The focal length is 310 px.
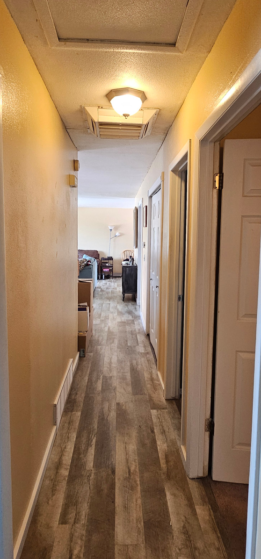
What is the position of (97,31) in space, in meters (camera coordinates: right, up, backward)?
(-0.14, 1.09, -1.29)

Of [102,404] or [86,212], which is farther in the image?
[86,212]

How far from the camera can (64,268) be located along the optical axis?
2.65 m

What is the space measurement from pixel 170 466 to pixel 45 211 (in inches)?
69.5

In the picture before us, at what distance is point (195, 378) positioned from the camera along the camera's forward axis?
1.85 meters

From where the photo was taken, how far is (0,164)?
3.64ft

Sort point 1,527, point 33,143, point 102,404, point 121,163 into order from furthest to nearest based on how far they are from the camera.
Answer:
point 121,163
point 102,404
point 33,143
point 1,527

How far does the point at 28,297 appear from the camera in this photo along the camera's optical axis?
1.53 meters

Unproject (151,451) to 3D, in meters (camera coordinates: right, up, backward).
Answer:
(0.14, -1.14, -2.19)

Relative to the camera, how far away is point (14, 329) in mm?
1349

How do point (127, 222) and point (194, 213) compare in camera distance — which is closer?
point (194, 213)

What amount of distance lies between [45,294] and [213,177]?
1.18 m

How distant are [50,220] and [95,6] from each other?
1178mm

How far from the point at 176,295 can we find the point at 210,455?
1162 millimetres

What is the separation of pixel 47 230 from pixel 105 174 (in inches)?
113

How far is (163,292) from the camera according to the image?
9.99ft

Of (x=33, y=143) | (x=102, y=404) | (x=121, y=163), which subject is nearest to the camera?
(x=33, y=143)

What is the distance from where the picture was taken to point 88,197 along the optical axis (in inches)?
329

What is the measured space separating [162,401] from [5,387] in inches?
73.9

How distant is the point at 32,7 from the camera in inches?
44.9

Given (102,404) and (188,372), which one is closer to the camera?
(188,372)

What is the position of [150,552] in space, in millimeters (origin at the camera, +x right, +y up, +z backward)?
(91, -1239, -1530)

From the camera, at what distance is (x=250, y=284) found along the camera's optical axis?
1.78m
